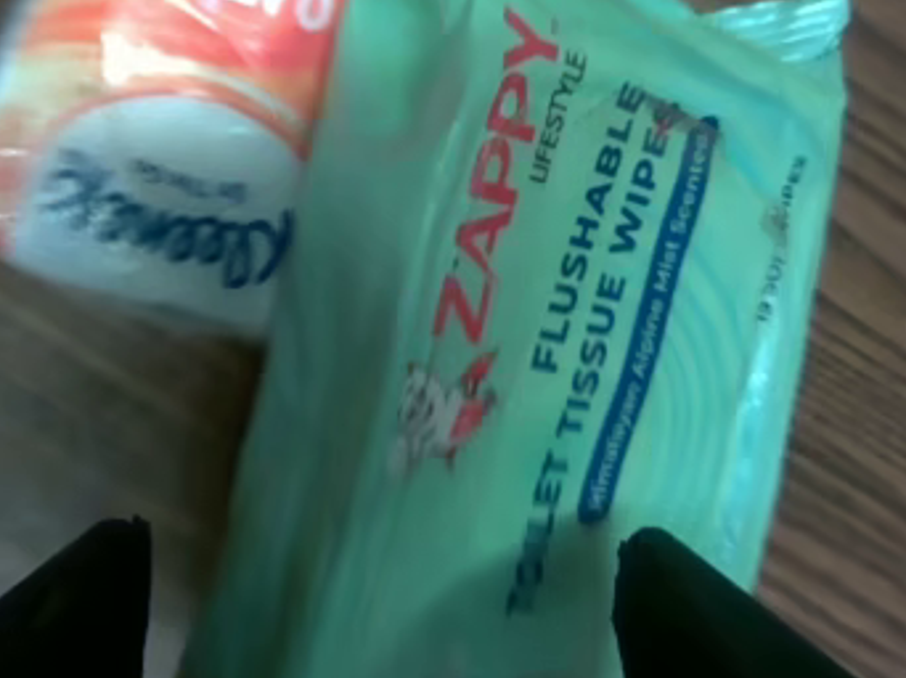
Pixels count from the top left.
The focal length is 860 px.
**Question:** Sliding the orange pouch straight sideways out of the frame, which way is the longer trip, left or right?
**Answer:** Right.

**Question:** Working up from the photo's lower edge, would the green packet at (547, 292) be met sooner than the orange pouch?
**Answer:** Yes.

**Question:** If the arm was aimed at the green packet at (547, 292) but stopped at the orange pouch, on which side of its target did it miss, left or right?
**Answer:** Left.

